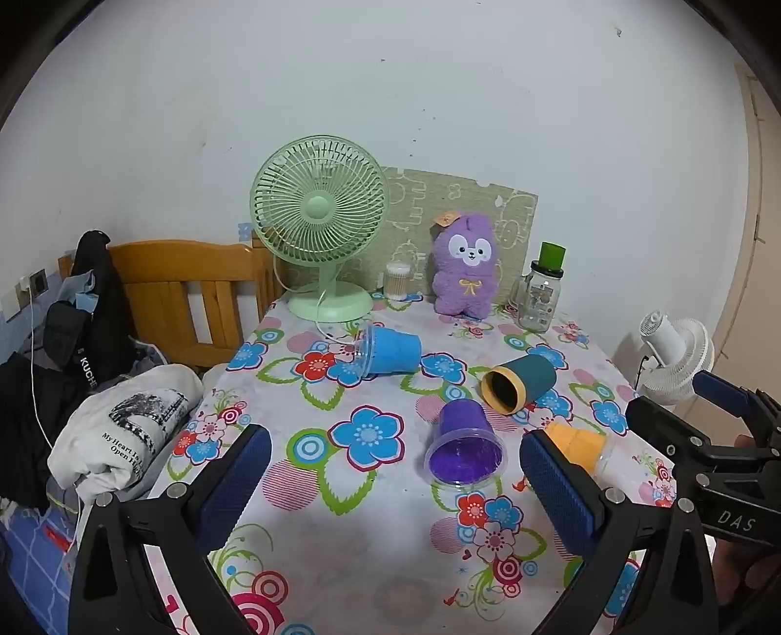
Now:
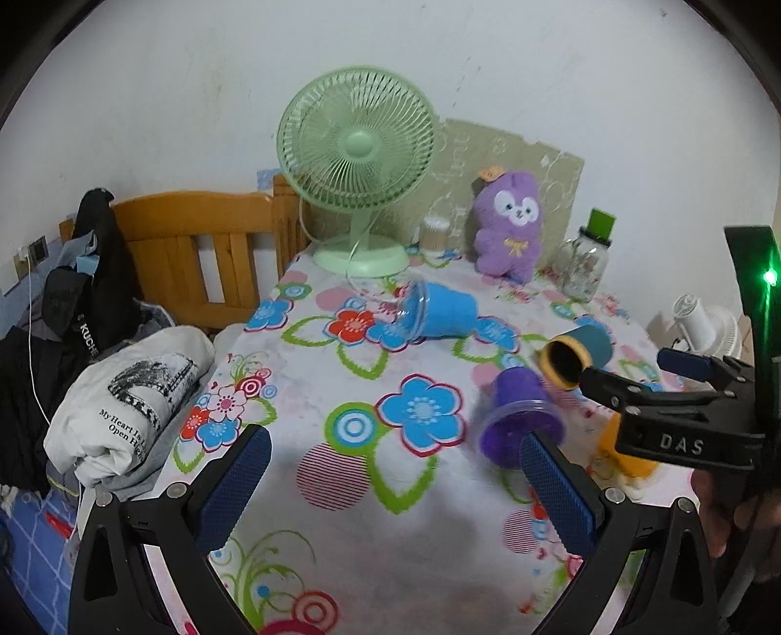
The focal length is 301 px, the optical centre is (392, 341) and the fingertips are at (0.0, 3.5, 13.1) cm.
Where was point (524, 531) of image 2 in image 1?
[451, 535]
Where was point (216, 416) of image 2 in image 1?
[202, 438]
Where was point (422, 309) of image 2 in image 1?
[369, 351]
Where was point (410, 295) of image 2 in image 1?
[364, 338]
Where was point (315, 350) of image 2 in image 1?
[283, 386]
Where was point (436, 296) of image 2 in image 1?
[382, 339]
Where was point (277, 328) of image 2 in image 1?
[253, 368]
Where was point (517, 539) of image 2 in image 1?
[444, 541]
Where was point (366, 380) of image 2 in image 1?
[323, 411]
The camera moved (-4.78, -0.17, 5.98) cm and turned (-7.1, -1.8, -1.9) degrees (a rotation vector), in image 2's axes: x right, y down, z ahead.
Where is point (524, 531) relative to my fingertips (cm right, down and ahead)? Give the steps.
In image 1: (451, 535)
Lens distortion: too large to triangulate
Depth by eye ≈ 18.3 cm
Right of the camera ≈ 10.2 cm
Down from the camera ≈ 14.7 cm
Offset = (right, down, depth) - fingertips = (10.2, 14.7, 18.3) - (0.0, 3.5, 13.1) = (10.2, 11.2, 5.2) cm
Between the fingers? no
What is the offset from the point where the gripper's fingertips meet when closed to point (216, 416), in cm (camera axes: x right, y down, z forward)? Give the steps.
In image 1: (202, 438)
Lens distortion: too large to triangulate
Depth by eye ≈ 23.7 cm
Right of the camera ≈ -16.2 cm
Down from the camera ≈ 7.0 cm
Offset = (right, down, depth) - fingertips = (-16.2, 7.0, 23.7) - (0.0, 3.5, 13.1) = (-16.2, 3.5, 10.6) cm
Between the fingers? no
